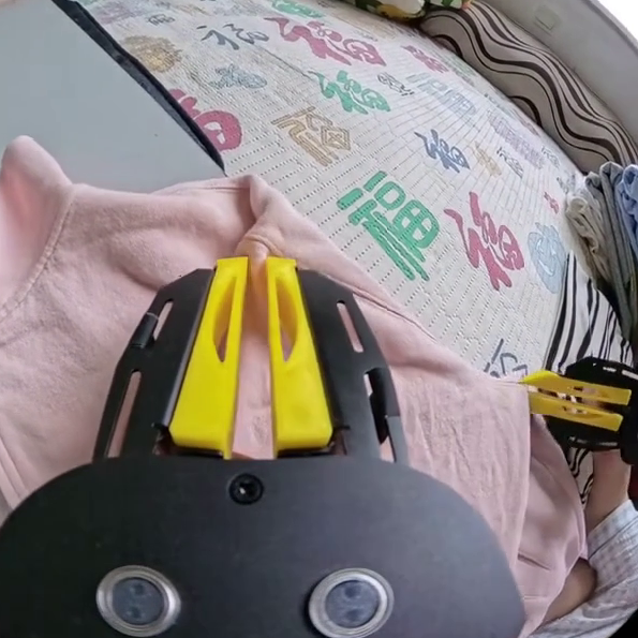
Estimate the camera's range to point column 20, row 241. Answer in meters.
0.12 m
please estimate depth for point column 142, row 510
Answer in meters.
0.04 m
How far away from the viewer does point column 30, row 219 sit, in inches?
5 in
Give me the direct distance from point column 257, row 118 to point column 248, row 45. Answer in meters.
0.20 m
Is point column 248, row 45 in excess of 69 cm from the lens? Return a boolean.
false
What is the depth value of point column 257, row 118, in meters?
0.27 m
